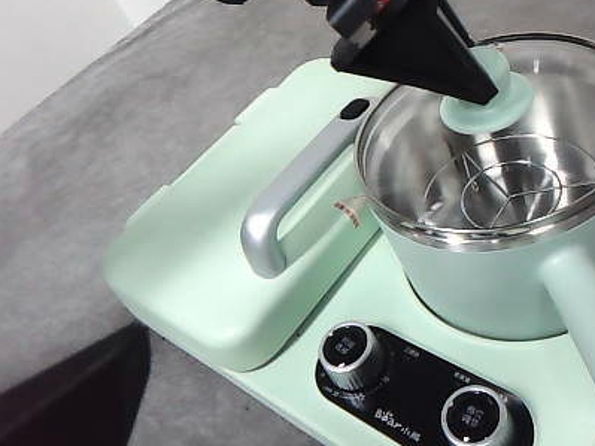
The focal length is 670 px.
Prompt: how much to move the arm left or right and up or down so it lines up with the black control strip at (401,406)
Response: Right: 0.6 cm / down: 16.9 cm

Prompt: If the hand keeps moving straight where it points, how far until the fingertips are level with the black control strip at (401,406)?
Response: 18.6 cm

